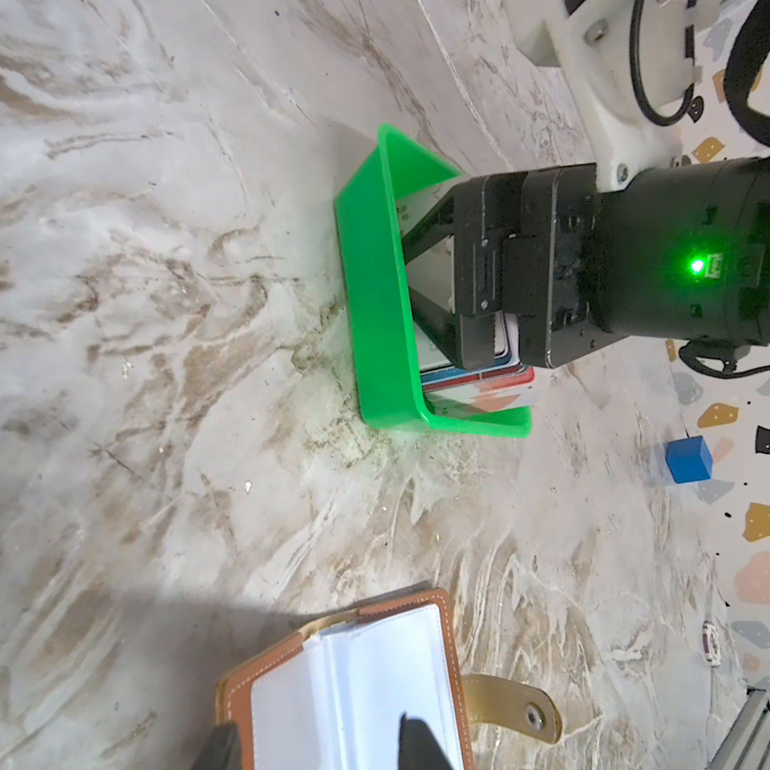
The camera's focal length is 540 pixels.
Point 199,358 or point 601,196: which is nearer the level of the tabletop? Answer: Point 199,358 is lower.
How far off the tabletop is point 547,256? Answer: Its height is 3.8in.
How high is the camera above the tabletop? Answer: It's 6.8in up.
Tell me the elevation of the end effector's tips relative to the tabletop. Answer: I'd estimate 3.6in.
